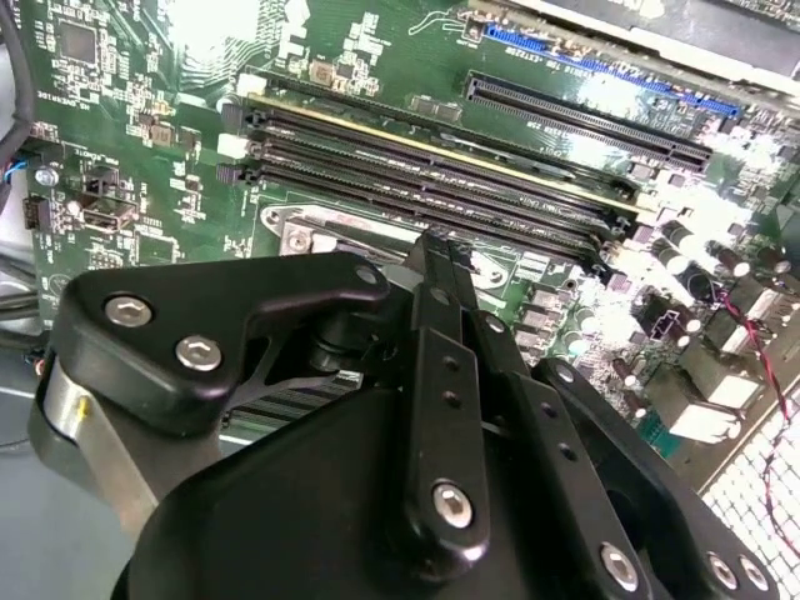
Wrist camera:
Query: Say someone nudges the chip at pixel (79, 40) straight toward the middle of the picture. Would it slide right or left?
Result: right
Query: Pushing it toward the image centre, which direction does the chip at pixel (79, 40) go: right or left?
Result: right
